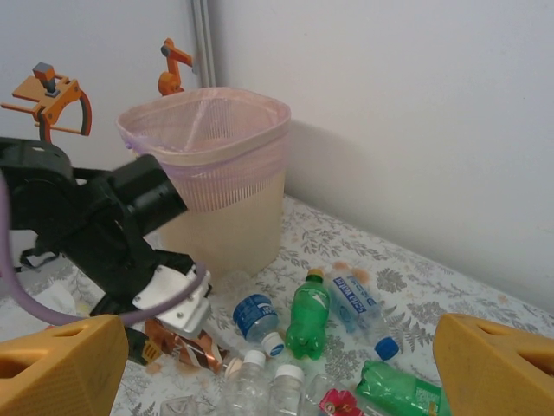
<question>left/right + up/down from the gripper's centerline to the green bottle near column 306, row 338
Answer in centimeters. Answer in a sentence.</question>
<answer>Correction is 4.2 cm right and 32.1 cm down.</answer>
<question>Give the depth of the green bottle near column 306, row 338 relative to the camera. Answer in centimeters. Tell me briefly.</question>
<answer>Around 49.8 cm.</answer>
